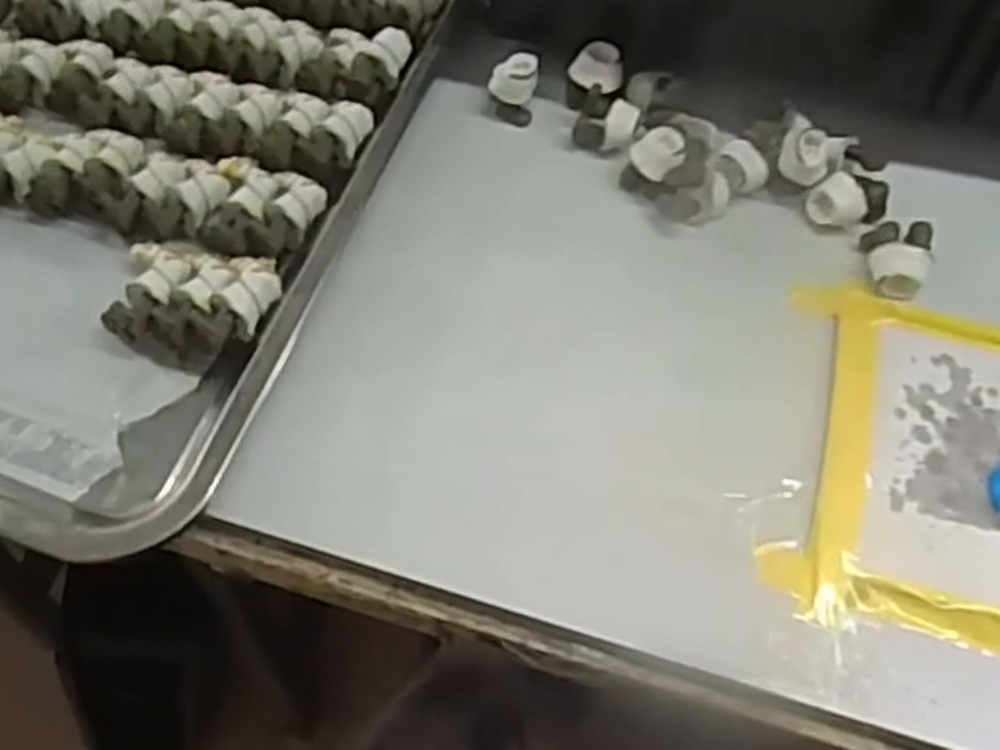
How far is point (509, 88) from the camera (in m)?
0.461
